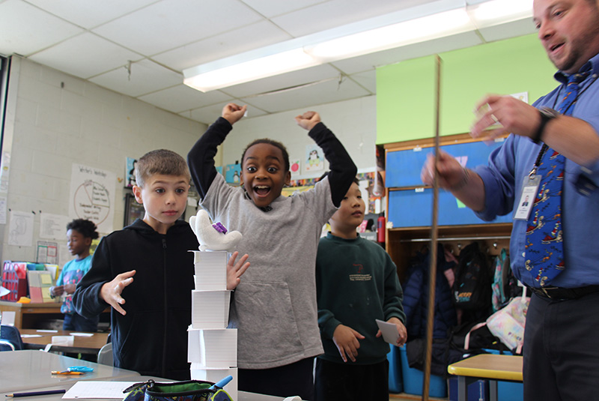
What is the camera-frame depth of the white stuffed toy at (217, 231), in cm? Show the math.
Opposite edges: (189, 218), (235, 247)
Physical size across the line of sight ≈ 13.5 cm
Apparent size = √((235 - 189)² + (247 - 218)²) = 54 px
Focal length ≈ 490 px
Depth = focal length · physical size / apparent size = 490 · 13.5 / 54 = 122.5 cm
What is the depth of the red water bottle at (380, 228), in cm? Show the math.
Opposite edges: (381, 214), (381, 243)
Physical size across the line of sight ≈ 26.0 cm
Apparent size = 243 - 214 = 29 px
Depth = focal length · physical size / apparent size = 490 · 26.0 / 29 = 439.3 cm
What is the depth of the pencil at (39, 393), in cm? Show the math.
Opposite edges: (5, 395), (65, 390)
Physical size across the line of sight ≈ 14.0 cm
Apparent size = √((65 - 5)² + (395 - 390)²) = 60 px
Depth = focal length · physical size / apparent size = 490 · 14.0 / 60 = 114.3 cm
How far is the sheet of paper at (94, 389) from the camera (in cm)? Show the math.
Opposite edges: (61, 398), (135, 382)
Physical size across the line of sight ≈ 17.8 cm
Apparent size = √((135 - 61)² + (398 - 382)²) = 76 px
Depth = focal length · physical size / apparent size = 490 · 17.8 / 76 = 114.8 cm
